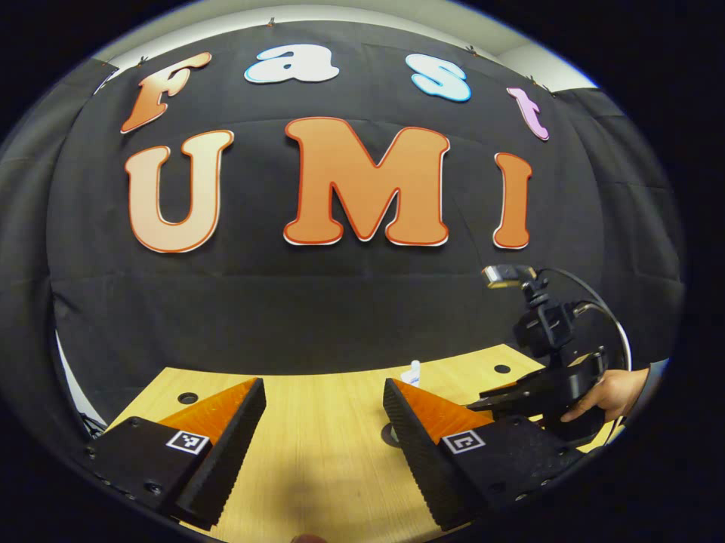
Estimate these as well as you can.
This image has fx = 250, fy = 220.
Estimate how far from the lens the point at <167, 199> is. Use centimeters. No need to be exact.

41 centimeters

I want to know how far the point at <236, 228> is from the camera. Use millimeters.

471 millimeters

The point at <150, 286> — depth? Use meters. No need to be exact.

0.45 meters

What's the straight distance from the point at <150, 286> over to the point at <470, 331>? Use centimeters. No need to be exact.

94 centimeters

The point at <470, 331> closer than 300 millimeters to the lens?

No

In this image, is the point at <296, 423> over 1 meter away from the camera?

No

